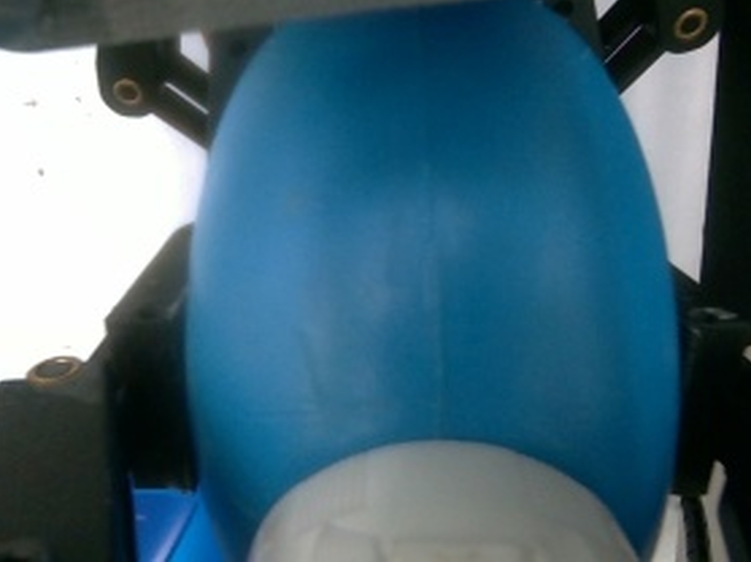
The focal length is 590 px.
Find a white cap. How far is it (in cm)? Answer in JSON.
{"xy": [438, 501], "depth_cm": 5.5}
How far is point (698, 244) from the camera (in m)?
0.251
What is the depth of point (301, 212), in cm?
6.7
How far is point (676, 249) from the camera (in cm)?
25.4
